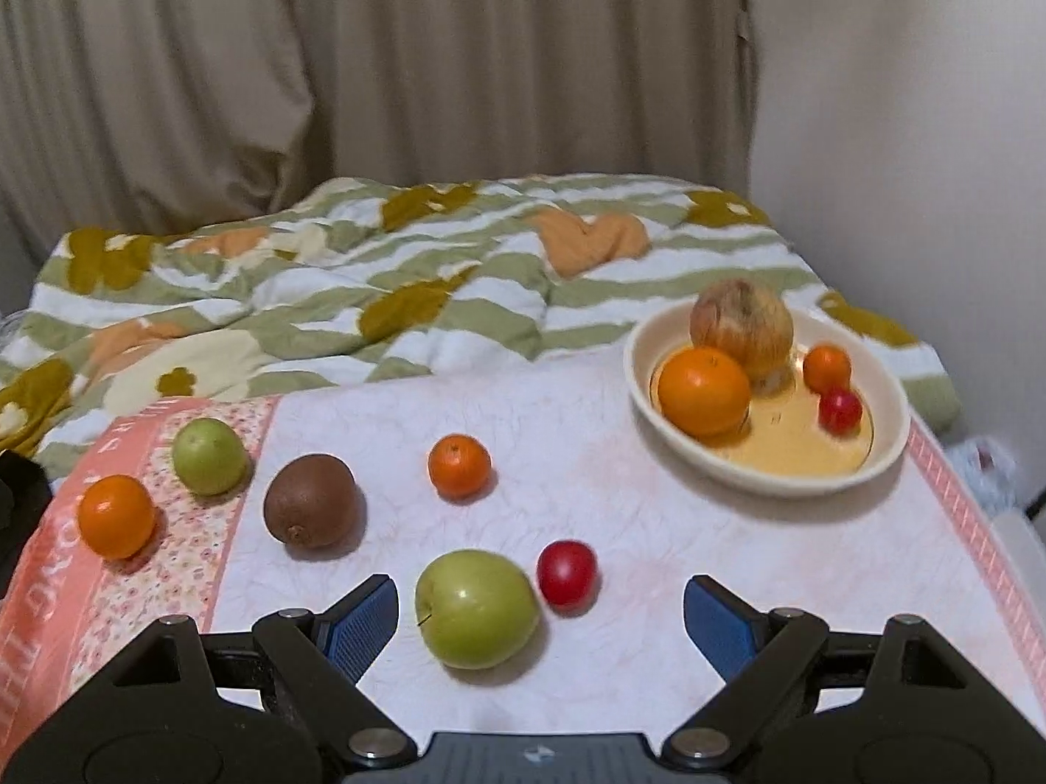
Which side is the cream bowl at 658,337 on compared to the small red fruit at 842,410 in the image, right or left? left
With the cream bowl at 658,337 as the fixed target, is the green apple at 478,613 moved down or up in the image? up
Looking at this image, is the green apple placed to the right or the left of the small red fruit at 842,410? left
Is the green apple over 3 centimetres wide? yes
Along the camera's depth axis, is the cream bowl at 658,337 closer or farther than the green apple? farther
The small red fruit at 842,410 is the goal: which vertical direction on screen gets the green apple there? up
